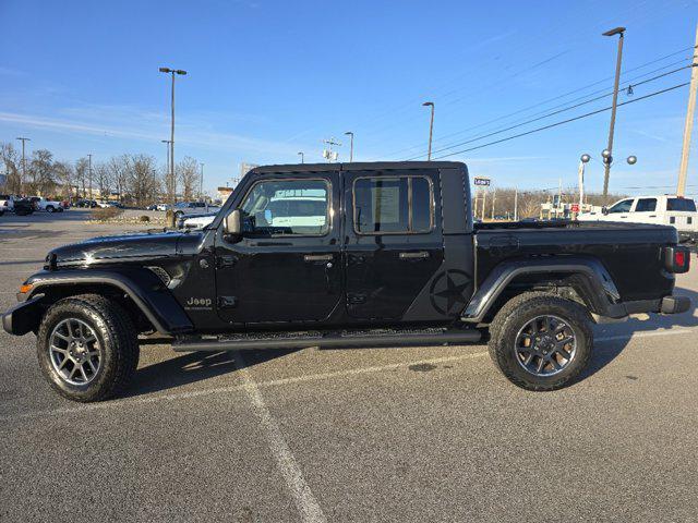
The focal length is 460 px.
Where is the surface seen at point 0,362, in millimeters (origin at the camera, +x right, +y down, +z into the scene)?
(-3474, 1006, 4598)

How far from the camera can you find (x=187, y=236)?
3977 mm

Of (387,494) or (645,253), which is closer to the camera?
(387,494)

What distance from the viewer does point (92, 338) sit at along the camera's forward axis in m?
3.82

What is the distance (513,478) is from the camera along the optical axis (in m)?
2.74

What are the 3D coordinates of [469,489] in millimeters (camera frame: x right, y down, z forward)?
(690, 1308, 2641)

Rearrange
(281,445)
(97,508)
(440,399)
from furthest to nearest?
1. (440,399)
2. (281,445)
3. (97,508)

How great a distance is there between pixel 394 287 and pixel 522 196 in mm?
75911

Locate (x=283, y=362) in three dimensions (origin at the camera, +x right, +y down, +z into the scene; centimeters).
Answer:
(-68, 104, 475)

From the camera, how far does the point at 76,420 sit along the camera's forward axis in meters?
3.47

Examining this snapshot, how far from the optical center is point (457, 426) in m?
3.37

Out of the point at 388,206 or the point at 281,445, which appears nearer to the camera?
the point at 281,445

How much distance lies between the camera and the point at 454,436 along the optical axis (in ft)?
10.6

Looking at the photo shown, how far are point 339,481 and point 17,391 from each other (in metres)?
3.02

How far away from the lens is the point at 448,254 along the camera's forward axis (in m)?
4.00

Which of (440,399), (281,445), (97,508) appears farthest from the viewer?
(440,399)

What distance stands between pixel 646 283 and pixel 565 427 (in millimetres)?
1745

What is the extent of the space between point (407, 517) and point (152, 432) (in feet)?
6.30

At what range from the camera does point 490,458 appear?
2.96 meters

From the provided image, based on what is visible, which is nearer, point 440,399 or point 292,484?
point 292,484

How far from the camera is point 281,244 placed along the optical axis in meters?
3.91

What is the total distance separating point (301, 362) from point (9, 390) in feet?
8.35

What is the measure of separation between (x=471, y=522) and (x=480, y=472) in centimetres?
48
